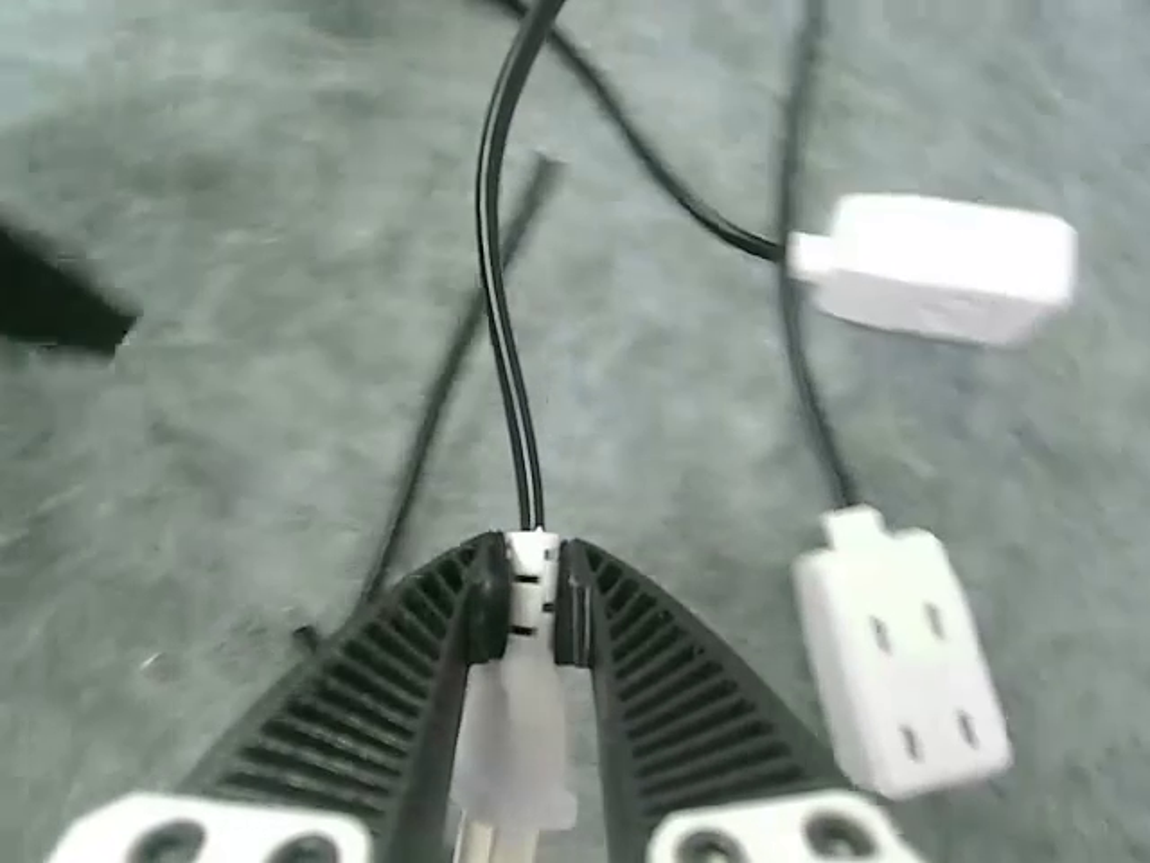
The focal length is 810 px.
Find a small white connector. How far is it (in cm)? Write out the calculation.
Position in the image: (917, 723)
Endpoints: (812, 672), (975, 627)
Span in the image = sqrt((975 - 812)^2 + (672 - 627)^2) = 169 px
Actual span ≈ 3.4 cm
Distance = focal length * actual span / span in the image = 810 * 3.4 / 169 = 16.3 cm
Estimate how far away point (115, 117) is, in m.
0.196
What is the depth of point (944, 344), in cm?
20.2
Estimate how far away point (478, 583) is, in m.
0.115
